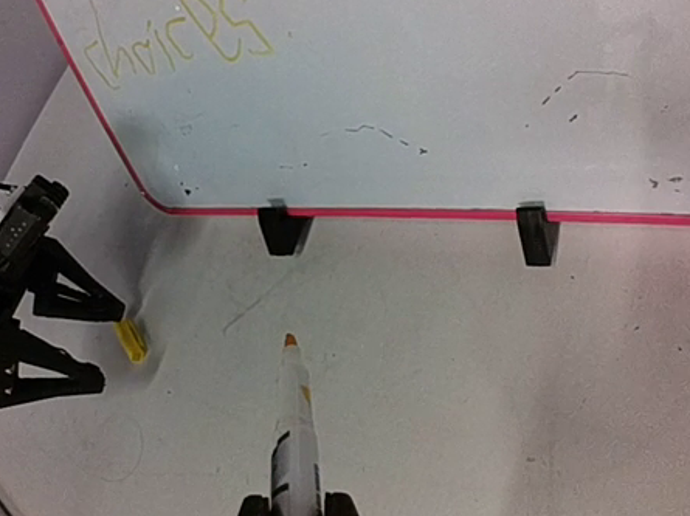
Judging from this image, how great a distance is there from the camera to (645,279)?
23.1 cm

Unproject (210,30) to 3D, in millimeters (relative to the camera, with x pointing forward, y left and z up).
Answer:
(252, 68, 118)

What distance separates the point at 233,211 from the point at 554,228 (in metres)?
0.20

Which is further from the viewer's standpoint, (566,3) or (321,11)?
(321,11)

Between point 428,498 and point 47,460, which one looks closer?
point 428,498

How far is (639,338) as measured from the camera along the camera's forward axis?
22.3 centimetres

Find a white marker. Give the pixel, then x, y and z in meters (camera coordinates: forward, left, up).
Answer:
[295, 430], at (0.107, 0.010, -0.036)

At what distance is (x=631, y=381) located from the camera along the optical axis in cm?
21.7

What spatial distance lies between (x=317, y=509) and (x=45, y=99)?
0.83 m

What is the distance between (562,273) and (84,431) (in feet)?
1.17

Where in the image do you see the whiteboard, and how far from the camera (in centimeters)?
[481,44], 20.0 centimeters

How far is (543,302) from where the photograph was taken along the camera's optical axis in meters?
0.25

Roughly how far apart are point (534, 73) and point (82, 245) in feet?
1.42

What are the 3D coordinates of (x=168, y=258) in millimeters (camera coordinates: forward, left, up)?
(399, 137, 0)

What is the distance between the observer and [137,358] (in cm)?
36.7

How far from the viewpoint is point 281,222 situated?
318 mm

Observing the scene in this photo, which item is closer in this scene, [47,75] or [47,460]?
[47,460]

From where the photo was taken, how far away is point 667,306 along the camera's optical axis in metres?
0.22

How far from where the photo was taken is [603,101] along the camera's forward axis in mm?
192
